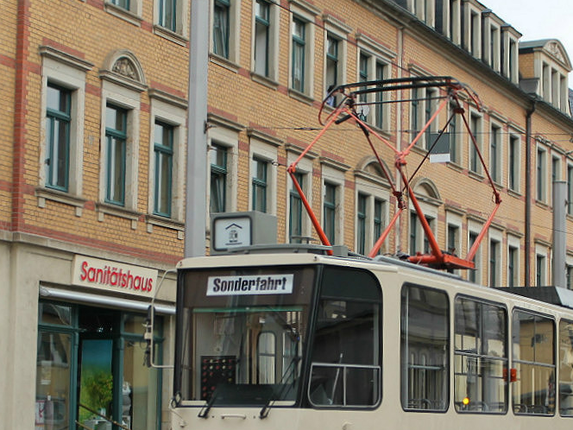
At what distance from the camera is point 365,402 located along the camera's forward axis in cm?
1178

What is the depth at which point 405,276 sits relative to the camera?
12.3m

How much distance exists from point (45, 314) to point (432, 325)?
35.8 ft

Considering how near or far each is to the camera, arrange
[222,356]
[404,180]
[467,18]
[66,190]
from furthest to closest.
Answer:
1. [467,18]
2. [66,190]
3. [404,180]
4. [222,356]

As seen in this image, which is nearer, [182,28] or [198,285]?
[198,285]

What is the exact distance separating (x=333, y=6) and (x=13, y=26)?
11986 millimetres

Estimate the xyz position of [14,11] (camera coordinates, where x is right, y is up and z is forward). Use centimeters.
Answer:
(-430, 321, 2177)

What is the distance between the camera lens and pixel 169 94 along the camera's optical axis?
25.5m

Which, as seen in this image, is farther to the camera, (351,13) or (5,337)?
(351,13)

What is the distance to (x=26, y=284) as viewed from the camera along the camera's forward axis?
2138cm

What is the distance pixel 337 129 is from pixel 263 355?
2067 cm

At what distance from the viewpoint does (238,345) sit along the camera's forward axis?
11.8 m

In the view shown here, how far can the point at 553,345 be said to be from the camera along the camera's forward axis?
51.9ft

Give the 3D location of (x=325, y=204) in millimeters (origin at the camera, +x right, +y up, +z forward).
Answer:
(913, 250, 31476)

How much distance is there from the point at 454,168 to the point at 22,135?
64.1 ft

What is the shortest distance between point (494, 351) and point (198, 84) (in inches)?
214

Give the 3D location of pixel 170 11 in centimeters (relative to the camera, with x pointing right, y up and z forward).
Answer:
(-221, 387, 2612)

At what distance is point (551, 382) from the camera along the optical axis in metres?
15.7

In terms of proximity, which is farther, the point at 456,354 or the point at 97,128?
the point at 97,128

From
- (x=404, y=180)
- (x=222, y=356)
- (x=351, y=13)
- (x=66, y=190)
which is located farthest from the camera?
(x=351, y=13)

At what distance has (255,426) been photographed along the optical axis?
1146cm

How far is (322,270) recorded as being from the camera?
11668 millimetres

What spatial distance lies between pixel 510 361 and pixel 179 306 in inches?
163
